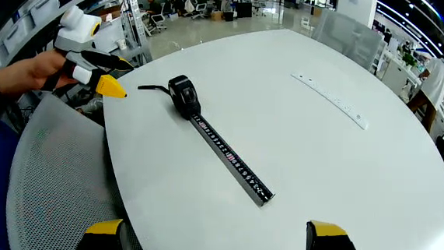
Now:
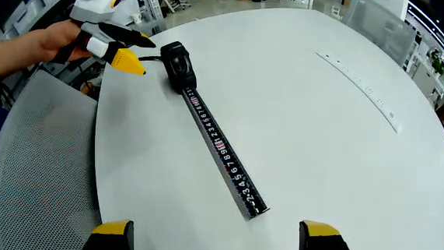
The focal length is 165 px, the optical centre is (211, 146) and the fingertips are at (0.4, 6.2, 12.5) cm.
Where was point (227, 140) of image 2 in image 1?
[235, 153]
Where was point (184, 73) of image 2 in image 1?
[192, 103]
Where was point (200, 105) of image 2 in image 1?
[208, 128]
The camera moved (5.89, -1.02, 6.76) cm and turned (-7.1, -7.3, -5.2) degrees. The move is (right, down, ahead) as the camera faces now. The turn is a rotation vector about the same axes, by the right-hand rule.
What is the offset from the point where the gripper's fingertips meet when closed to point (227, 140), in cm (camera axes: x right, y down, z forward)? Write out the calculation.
Match in image 1: (235, 153)
Lens distortion: small
With the camera's turn undone = (235, 153) rotated by (7.1, 7.3, 5.2) degrees = (257, 136)
Disparity in x = 257 - 227 = 30 px
Pixels from centre = 257 - 211 = 46 px
Depth = (focal length * move right - pixels from centre * move ahead) / disparity = (165 * 5.89 - 46 * 6.76) / 30 = (971.85 - 310.96) / 30 = 660.89 / 30 = 22.0 cm
Right of the camera = (x - centre x) * depth / focal length = (227 - 211) * 22.0 / 165 = 2.1 cm
Down from the camera = (y - centre y) * depth / focal length = (140 - 146) * 22.0 / 165 = -0.8 cm
Offset = (right, down, depth) - fingertips = (2.1, -0.8, 22.0) - (0.4, 6.2, 12.5) = (1.7, -7.0, 9.5) cm
If I closed now, would that point be between the fingertips? no
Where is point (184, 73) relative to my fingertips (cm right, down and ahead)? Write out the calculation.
Match in image 1: (192, 103)
Lens distortion: small
With the camera's turn undone = (192, 103) rotated by (7.1, 7.3, 5.2) degrees = (218, 80)
Disparity in x = 218 - 184 = 34 px
Pixels from centre = 218 - 211 = 7 px
Depth = (focal length * move right - pixels from centre * move ahead) / disparity = (165 * 5.89 - 7 * 6.76) / 34 = (971.85 - 47.32) / 34 = 924.53 / 34 = 27.2 cm
Right of the camera ≈ -4.7 cm
Down from the camera ≈ -12.9 cm
Offset = (right, down, depth) - fingertips = (-4.7, -12.9, 27.2) - (0.4, 6.2, 12.5) = (-5.1, -19.1, 14.7) cm
If I closed now, would that point be between the fingertips? no
